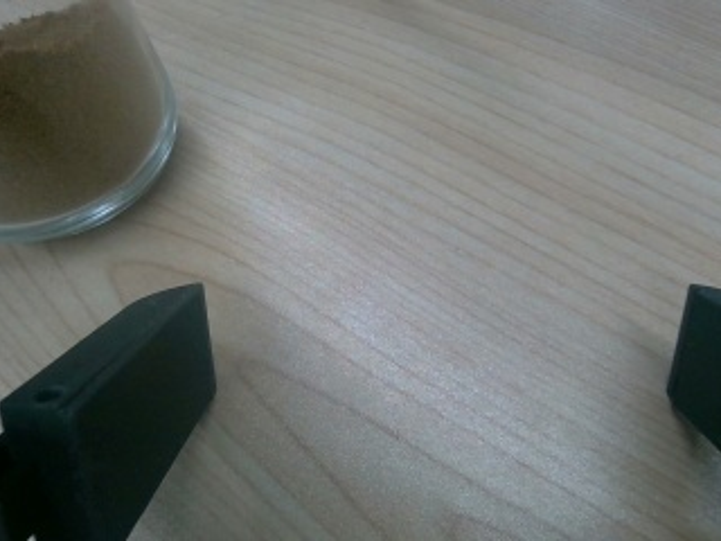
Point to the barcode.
I don't see a barcode.
